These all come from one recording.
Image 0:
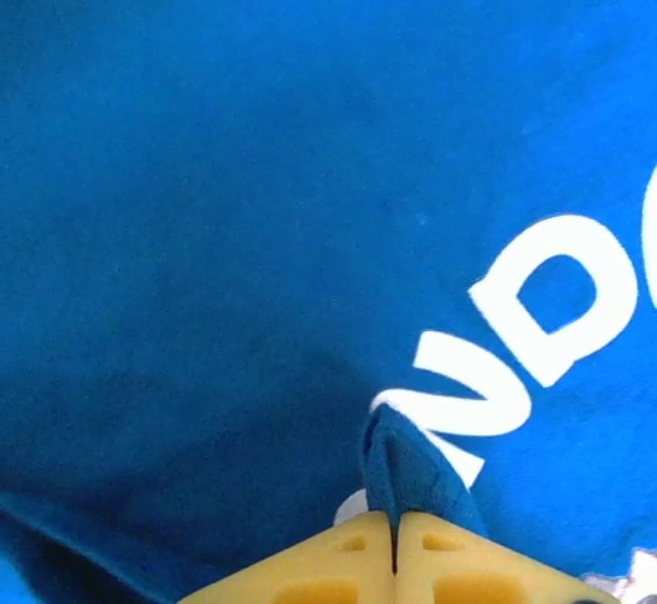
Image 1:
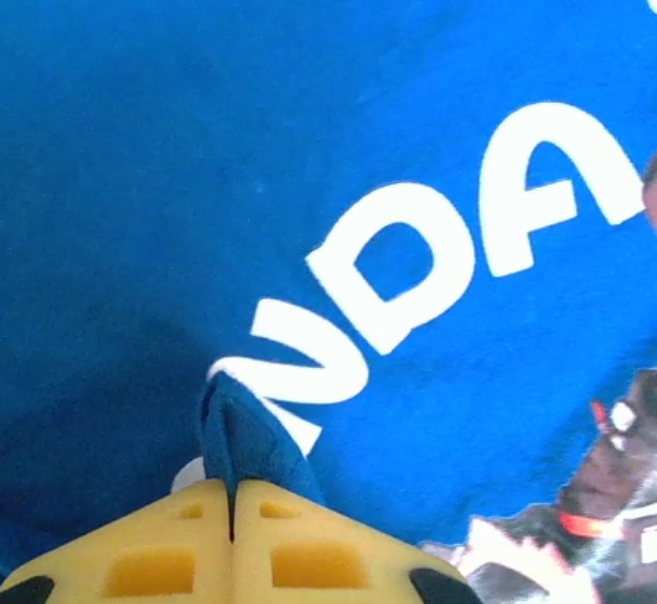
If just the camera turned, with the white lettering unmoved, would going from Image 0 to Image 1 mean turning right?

yes

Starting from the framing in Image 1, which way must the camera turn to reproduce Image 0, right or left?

left

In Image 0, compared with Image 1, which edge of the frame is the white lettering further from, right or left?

left

